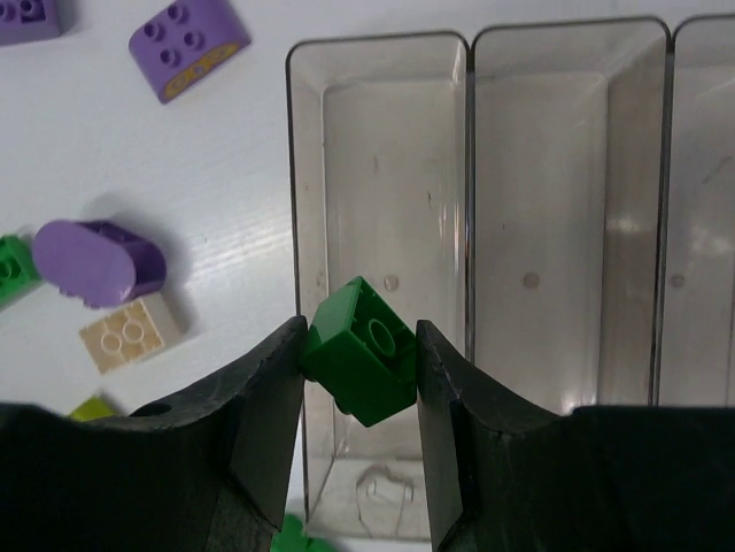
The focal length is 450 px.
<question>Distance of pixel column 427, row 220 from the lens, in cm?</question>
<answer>25 centimeters</answer>
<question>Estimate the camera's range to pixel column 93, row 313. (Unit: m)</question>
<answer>0.28 meters</answer>
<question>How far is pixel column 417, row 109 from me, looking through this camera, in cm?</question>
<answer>25 centimeters</answer>
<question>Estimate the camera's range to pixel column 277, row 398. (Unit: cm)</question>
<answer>10 centimeters</answer>
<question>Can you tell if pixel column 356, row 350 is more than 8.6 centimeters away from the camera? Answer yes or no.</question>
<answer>Yes</answer>
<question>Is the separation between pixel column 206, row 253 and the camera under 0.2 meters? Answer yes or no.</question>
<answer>No</answer>
